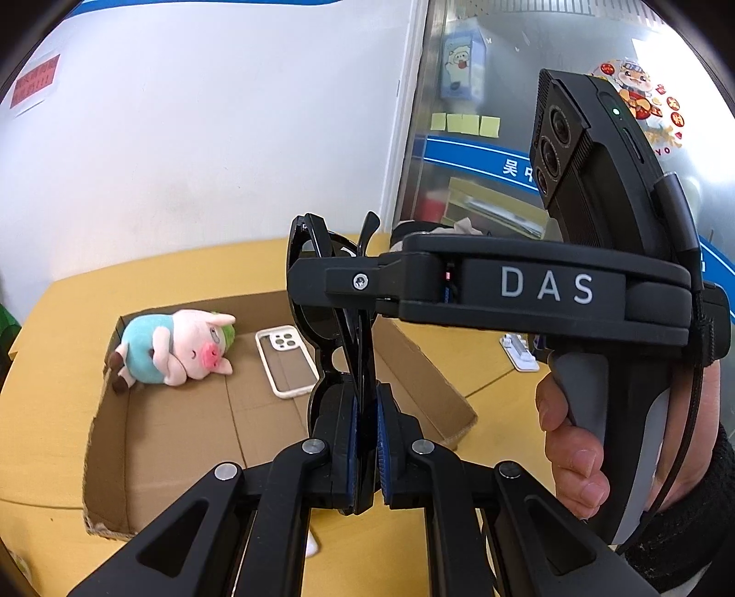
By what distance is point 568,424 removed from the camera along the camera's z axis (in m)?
0.083

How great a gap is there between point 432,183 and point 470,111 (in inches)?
13.51

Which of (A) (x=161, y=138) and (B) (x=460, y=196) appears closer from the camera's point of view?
(A) (x=161, y=138)

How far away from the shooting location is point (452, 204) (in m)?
0.967

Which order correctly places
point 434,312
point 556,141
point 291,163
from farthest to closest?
1. point 291,163
2. point 556,141
3. point 434,312

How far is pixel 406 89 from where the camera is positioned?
0.815 meters

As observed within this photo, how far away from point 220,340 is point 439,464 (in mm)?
387

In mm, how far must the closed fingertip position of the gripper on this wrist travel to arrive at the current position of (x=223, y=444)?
271

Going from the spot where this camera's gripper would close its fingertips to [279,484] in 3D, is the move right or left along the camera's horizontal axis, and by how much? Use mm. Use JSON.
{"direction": "left", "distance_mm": 21}

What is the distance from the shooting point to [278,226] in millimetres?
920

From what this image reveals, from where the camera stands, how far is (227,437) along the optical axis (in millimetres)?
304

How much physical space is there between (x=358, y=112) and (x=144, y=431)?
1.068 metres

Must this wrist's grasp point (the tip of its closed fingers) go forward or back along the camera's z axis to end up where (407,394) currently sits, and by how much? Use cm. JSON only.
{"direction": "forward", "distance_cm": 29.2}

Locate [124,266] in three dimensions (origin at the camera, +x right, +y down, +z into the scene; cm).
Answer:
(-75.1, -15.7, 63.7)

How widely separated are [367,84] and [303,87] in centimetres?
24.3

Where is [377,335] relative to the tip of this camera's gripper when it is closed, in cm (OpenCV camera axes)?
(2.4, -0.2, 35.1)

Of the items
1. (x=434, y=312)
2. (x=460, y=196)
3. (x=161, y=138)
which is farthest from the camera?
(x=460, y=196)

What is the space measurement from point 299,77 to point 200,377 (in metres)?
0.900

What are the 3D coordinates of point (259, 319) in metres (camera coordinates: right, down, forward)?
(-0.183, 0.006, 0.472)

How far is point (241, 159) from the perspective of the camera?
723 millimetres

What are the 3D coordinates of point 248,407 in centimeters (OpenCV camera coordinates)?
(-16.0, 12.5, 35.2)

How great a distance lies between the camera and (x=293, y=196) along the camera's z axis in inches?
35.04

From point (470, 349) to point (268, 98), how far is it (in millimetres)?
910

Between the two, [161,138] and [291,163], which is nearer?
[161,138]

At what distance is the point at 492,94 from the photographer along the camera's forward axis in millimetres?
662

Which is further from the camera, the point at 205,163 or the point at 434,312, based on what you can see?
the point at 205,163

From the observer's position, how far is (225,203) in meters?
0.776
